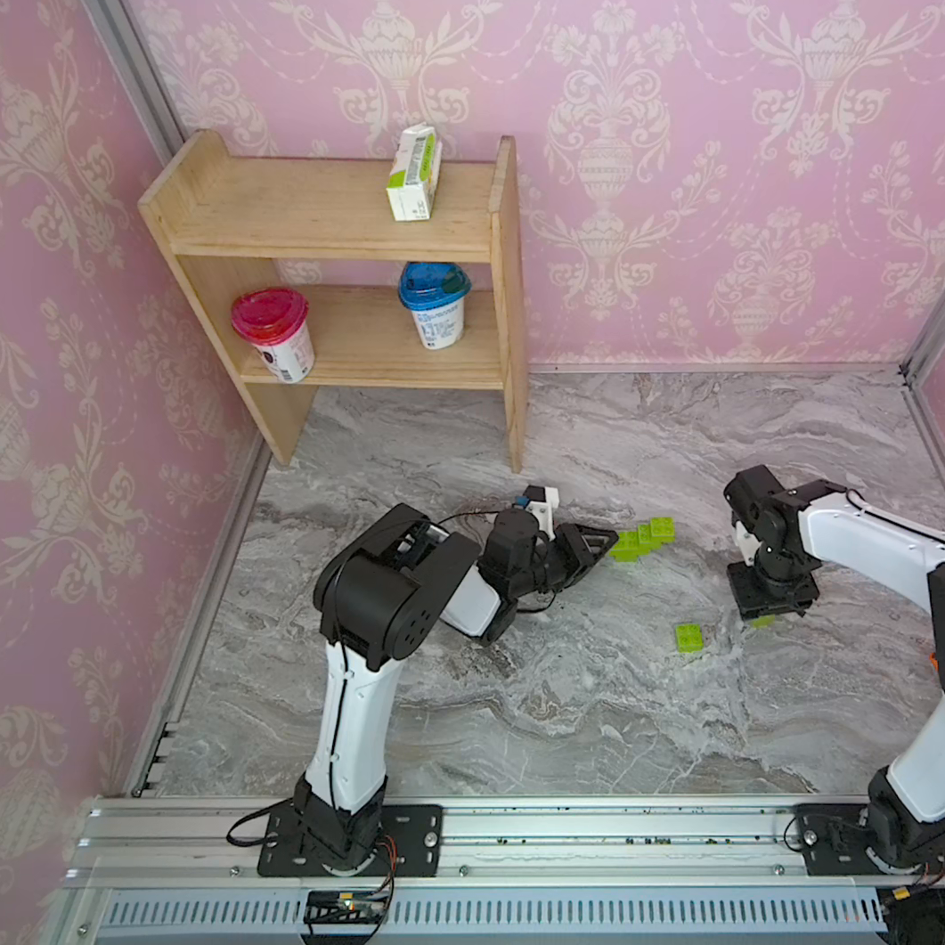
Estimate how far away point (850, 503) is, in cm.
65.4
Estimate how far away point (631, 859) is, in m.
0.746
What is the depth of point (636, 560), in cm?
98.0
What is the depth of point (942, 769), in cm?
58.3
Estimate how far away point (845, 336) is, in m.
1.211
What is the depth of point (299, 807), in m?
0.661
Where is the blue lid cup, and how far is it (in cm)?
(435, 291), 88.9 cm
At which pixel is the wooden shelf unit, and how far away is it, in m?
(298, 275), 1.107 m
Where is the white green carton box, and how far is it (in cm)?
(412, 183), 76.2 cm
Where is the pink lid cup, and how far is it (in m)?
(275, 321), 0.838 m
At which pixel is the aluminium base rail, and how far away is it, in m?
(709, 867), 0.745 m
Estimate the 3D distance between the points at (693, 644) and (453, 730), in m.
0.331
